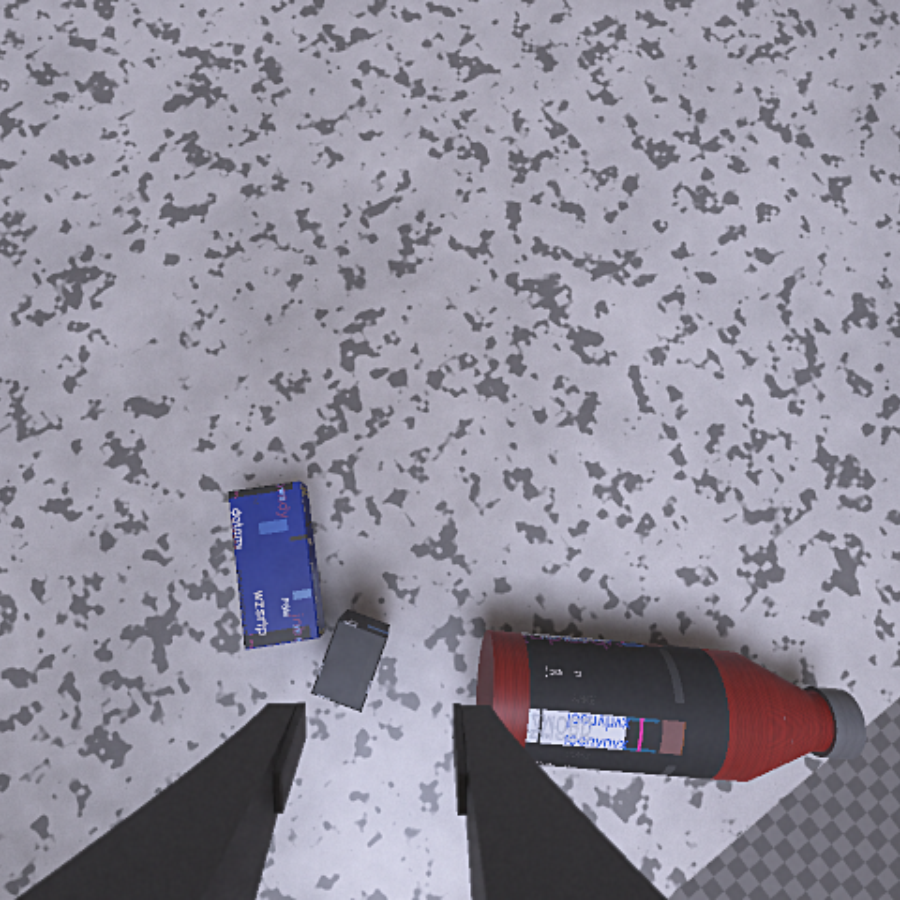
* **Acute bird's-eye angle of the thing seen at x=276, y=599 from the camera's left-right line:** 81 degrees
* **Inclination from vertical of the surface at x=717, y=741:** 76 degrees
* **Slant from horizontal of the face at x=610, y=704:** 10 degrees
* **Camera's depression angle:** 79 degrees
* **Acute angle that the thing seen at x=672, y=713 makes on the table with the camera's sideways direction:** 5 degrees
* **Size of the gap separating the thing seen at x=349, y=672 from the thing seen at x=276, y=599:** 0.6 cm
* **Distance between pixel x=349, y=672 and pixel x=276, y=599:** 5.3 cm
